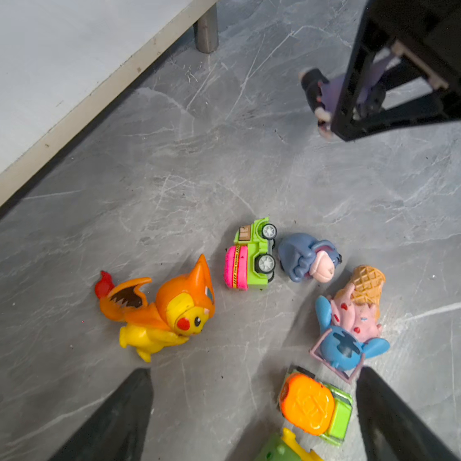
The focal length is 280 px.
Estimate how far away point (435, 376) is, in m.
0.207
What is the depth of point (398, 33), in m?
0.105
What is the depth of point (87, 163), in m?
0.241
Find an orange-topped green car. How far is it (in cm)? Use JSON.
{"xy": [316, 406], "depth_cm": 16.2}
